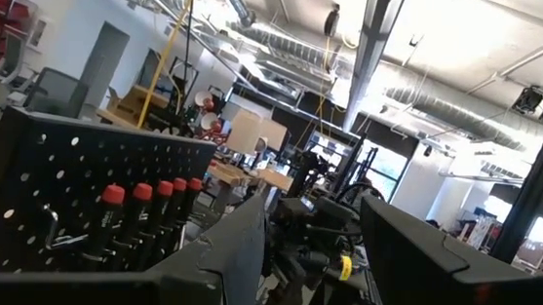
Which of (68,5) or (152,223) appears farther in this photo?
(68,5)

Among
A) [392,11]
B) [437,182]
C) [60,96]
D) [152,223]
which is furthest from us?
[437,182]

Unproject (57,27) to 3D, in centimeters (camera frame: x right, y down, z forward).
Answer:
(-325.1, -189.6, 495.6)

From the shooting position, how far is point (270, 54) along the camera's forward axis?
5.125m

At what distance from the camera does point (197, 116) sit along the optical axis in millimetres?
2339

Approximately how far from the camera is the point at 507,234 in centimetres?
62.6

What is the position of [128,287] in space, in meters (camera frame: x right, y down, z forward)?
(-0.016, 0.015, 0.035)

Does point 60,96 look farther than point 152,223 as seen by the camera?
Yes

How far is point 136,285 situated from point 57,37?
20.193 feet

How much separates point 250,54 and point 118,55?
2.137 meters

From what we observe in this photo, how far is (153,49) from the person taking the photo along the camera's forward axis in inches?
213.05

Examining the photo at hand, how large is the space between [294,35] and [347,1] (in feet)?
3.914

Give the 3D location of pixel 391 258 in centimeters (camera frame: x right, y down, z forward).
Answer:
(3.2, 2.8, 8.1)

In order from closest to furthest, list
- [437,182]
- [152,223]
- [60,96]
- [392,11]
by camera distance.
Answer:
[152,223]
[392,11]
[60,96]
[437,182]

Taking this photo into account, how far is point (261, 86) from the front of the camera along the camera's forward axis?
17.675ft

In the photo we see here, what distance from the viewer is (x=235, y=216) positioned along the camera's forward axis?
8.5 cm

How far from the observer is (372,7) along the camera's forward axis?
1993 mm

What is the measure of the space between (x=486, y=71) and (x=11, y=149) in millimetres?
4102

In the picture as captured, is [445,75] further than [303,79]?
No

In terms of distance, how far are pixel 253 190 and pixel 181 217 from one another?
7.807 feet

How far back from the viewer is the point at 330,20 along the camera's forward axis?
3.730 m

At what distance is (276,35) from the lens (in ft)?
15.066

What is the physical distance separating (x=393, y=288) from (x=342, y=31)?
4.339m
